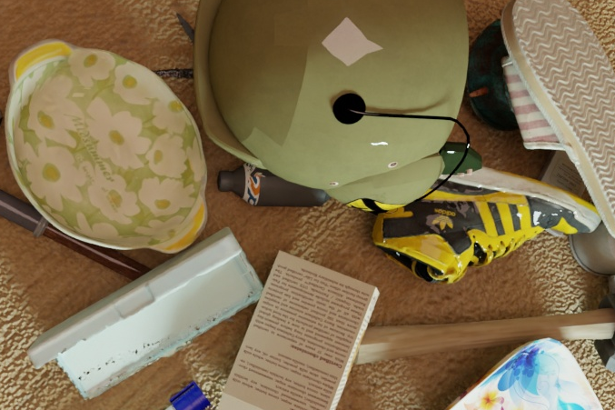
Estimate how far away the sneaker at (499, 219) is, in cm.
82.7
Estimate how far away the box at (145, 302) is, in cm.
73.7
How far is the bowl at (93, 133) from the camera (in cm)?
74.1
